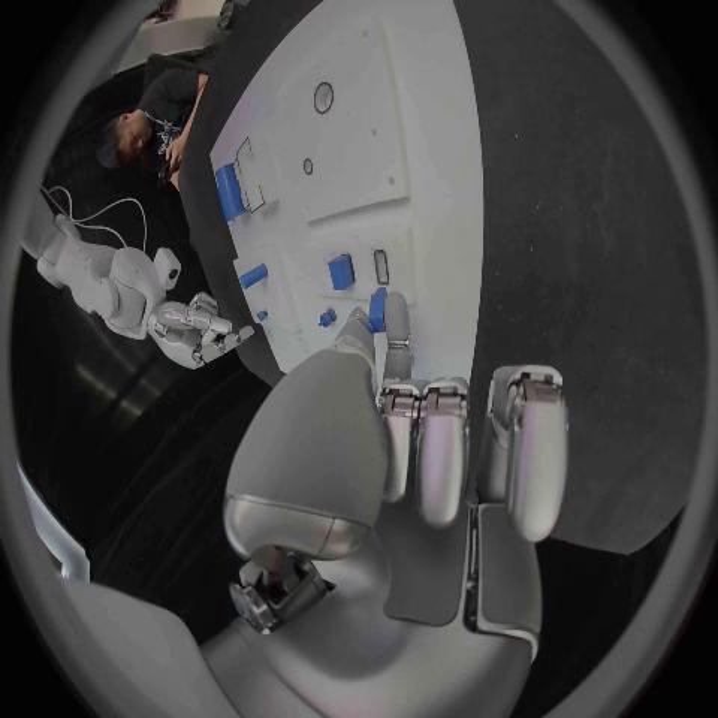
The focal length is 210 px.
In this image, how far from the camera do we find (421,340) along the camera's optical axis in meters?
0.177

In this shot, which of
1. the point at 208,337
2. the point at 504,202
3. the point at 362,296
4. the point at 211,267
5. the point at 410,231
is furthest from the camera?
the point at 211,267

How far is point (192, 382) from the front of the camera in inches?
36.86

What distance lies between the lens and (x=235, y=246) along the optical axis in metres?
0.303

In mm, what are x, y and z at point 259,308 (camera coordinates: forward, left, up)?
(315, 175, 70)

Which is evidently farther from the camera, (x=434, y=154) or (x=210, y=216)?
(x=210, y=216)

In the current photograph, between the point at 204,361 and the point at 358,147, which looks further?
the point at 204,361

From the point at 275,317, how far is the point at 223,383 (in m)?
1.081

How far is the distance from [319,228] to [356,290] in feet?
0.213

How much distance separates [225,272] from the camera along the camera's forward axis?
1.385 ft

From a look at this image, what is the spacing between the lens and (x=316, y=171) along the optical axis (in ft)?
0.466

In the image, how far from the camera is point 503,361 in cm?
14.0

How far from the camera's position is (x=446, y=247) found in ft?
0.414

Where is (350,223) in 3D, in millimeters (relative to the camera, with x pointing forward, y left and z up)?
(160, 9, 95)

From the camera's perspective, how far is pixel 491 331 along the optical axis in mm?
136

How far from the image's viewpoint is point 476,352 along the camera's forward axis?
15.1cm

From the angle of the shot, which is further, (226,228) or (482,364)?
(226,228)

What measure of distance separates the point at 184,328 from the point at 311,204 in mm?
248

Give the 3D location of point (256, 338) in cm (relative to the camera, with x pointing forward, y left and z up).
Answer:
(47.4, 27.0, 4.3)

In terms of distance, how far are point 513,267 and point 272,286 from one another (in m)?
0.274

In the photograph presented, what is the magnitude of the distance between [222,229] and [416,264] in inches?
16.36

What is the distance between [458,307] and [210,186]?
1.586 feet

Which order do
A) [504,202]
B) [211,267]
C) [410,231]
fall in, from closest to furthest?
[504,202], [410,231], [211,267]
